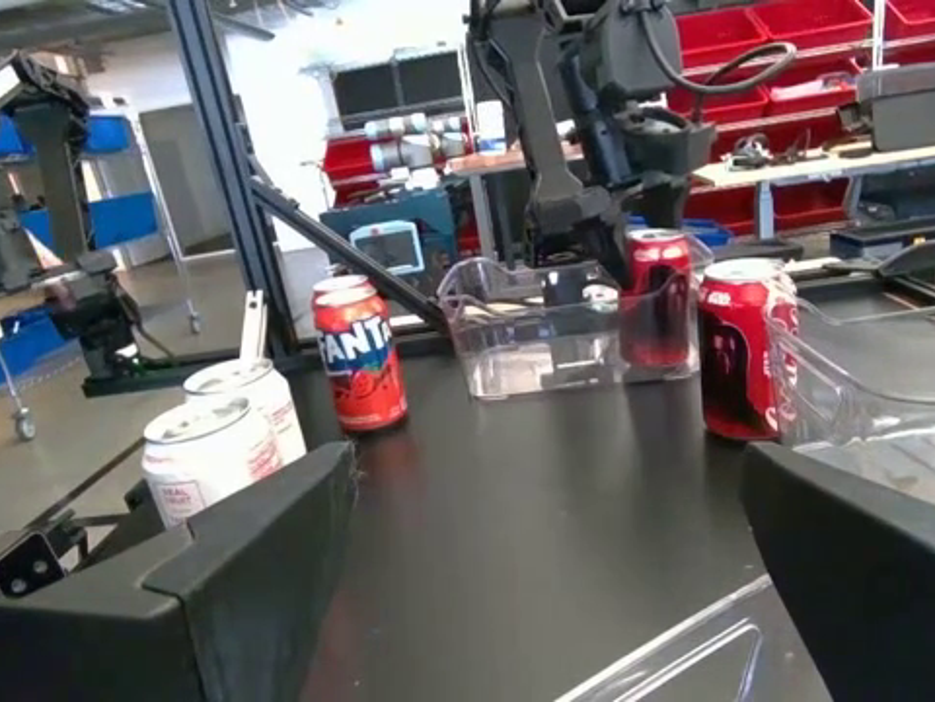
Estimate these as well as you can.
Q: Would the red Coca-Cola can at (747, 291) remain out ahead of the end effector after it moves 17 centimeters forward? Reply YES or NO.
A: YES.
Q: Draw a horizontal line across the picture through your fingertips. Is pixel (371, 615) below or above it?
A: Below.
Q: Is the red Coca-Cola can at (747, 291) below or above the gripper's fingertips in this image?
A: Above.
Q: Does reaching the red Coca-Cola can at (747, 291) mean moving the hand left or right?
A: Right.
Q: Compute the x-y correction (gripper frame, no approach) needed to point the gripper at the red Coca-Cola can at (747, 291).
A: Right: 16.4 centimeters; down: 5.6 centimeters.
